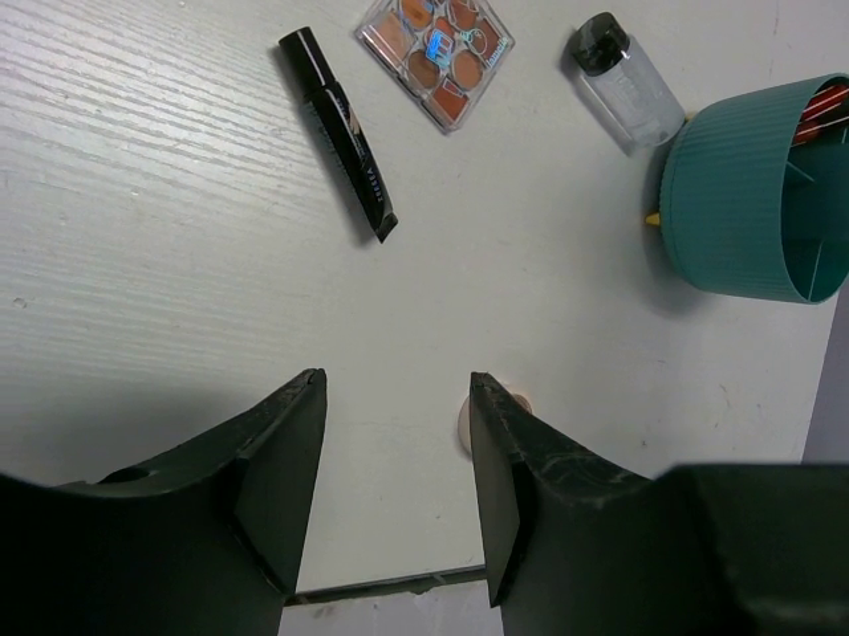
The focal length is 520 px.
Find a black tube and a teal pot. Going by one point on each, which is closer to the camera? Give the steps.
Black tube: at (338, 133), depth ≈ 23.4 cm
Teal pot: at (751, 199), depth ≈ 32.1 cm
Comparison: 23.4 < 32.1
Closer: black tube
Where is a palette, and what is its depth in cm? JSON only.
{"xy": [438, 53], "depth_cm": 26.8}
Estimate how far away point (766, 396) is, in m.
0.547
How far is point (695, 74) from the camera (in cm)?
40.2
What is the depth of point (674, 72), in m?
0.387
